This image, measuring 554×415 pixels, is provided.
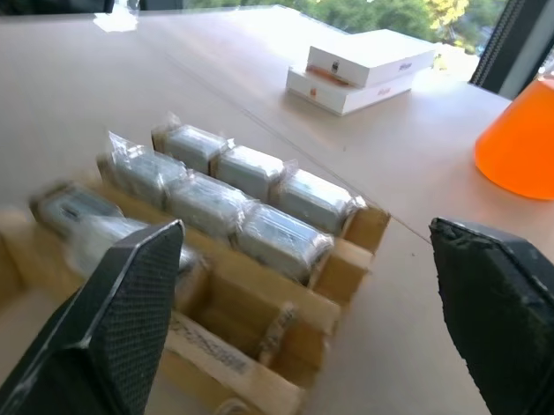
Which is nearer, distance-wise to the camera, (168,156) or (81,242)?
(81,242)

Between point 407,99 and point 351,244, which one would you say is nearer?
point 351,244

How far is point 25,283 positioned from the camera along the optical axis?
185mm

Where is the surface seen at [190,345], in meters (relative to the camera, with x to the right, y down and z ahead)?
(-0.035, 0.056, 0.139)

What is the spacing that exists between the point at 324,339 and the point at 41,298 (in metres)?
0.152

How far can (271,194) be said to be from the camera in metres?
0.218

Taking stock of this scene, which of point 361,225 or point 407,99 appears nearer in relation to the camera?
point 361,225

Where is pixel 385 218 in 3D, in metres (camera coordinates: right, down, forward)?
(0.061, 0.006, 0.199)

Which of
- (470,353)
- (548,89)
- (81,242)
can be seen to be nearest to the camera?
(470,353)

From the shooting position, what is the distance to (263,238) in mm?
176

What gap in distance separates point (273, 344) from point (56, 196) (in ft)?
0.443

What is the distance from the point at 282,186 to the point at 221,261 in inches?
2.48

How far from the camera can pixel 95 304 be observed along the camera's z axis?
6.1 cm

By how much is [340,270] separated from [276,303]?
0.130ft

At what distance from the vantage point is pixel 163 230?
3.52 inches

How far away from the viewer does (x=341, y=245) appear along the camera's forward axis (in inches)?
7.39

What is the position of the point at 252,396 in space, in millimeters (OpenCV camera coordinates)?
(-9, 69, 127)

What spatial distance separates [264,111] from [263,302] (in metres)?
0.264

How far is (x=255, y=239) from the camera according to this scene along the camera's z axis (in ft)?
0.583

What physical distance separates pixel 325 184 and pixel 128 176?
11.7cm

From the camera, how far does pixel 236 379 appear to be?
0.131 m

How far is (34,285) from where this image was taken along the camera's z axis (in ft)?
0.605

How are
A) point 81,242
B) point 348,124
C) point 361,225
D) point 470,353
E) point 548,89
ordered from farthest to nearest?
point 348,124, point 548,89, point 361,225, point 81,242, point 470,353
